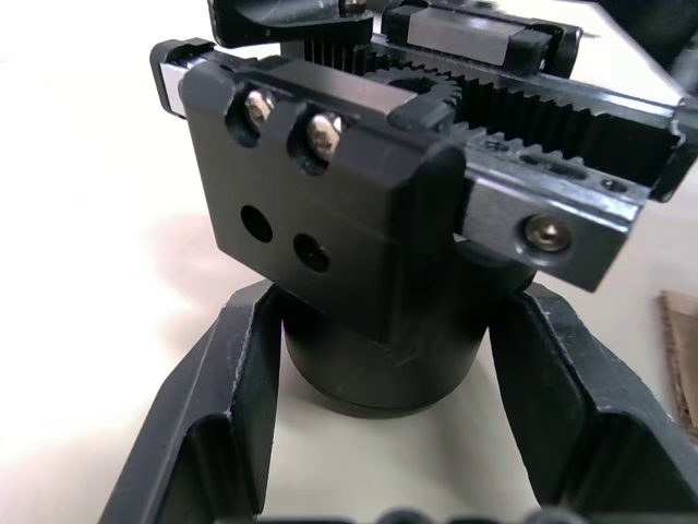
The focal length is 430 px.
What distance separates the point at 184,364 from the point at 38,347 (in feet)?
0.204

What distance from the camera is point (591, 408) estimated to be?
0.190 ft

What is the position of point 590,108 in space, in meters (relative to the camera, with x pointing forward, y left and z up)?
(0.062, -0.035, 0.022)

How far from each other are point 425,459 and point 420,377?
0.022 meters

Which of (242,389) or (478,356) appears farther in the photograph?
(478,356)

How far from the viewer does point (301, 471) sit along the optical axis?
8.6 cm

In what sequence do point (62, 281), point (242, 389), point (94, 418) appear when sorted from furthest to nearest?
point (62, 281) > point (94, 418) > point (242, 389)

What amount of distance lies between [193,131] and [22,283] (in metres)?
0.090

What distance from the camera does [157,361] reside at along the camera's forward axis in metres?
0.101

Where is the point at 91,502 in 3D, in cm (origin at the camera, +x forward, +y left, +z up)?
(7.8, 4.6, -4.4)

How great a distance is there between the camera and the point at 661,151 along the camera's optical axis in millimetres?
60

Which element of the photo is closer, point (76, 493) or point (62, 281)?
point (76, 493)

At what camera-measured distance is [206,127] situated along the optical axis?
61mm

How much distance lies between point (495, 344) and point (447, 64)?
5.2 cm

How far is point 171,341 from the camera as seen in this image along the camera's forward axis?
10.6cm

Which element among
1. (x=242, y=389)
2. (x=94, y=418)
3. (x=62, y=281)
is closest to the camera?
(x=242, y=389)

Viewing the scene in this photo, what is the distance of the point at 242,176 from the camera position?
61mm

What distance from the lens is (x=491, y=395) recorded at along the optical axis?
100 millimetres

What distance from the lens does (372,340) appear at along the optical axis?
0.062 m

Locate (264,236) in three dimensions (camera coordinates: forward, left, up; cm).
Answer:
(6.6, 1.3, 0.3)

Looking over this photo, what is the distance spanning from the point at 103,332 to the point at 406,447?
0.078m

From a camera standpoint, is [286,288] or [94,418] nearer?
[286,288]

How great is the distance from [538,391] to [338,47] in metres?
0.069
